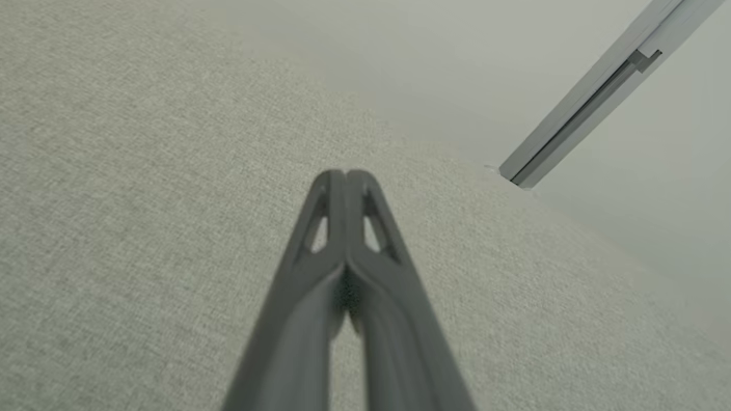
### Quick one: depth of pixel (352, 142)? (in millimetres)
Approximately 359 millimetres.

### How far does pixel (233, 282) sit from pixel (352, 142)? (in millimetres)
About 163 millimetres.

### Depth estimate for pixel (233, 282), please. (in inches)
The camera is 8.8 inches from pixel (233, 282).

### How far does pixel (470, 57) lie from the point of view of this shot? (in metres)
Estimated at 0.689 metres.

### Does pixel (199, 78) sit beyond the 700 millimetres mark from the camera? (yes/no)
No.

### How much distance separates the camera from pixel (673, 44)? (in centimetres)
63.9 centimetres from the camera.

